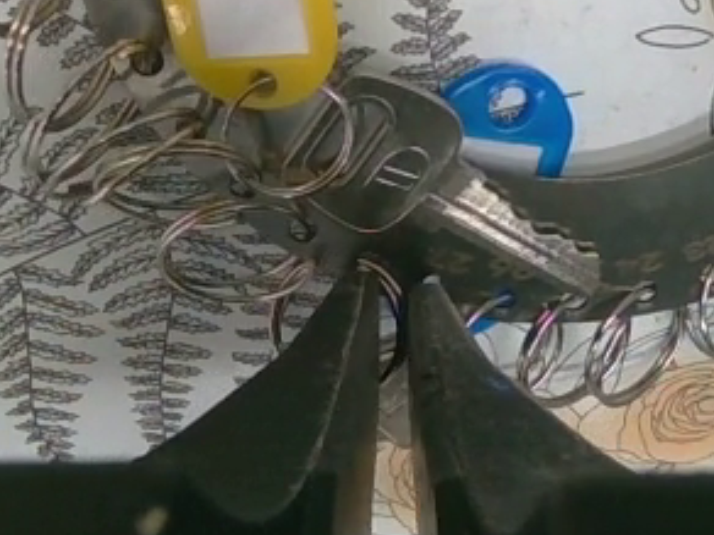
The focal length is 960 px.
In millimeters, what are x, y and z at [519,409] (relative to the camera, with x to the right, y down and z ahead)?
(16, 14, 93)

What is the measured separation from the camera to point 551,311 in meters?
0.158

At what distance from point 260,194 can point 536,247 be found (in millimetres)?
43

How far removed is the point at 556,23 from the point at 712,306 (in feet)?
0.203

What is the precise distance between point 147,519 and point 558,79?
11.0 cm

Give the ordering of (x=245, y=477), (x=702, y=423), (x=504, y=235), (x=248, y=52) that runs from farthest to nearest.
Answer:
1. (x=702, y=423)
2. (x=504, y=235)
3. (x=248, y=52)
4. (x=245, y=477)

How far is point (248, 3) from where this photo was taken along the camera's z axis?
4.56 inches

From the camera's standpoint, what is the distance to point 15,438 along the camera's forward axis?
0.171m

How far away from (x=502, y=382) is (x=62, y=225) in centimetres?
7.7

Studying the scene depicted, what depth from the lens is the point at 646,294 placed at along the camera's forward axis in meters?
0.157

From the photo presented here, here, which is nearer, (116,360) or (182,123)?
(182,123)

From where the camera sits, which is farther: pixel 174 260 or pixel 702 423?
pixel 702 423

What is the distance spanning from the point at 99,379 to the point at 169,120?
51 millimetres

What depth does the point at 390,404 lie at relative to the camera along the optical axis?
171mm

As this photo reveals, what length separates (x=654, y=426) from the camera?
0.589ft

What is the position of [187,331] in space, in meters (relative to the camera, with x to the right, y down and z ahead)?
(-0.028, 0.010, 0.159)

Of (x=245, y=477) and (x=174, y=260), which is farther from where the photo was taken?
(x=174, y=260)

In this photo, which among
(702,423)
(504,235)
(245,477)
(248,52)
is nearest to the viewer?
(245,477)

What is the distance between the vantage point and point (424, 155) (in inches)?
5.48

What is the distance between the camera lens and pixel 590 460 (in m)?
0.082

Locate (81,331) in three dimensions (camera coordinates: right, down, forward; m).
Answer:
(-0.044, 0.010, 0.158)

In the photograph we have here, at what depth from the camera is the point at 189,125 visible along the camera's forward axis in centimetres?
13.6

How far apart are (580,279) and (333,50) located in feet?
0.190
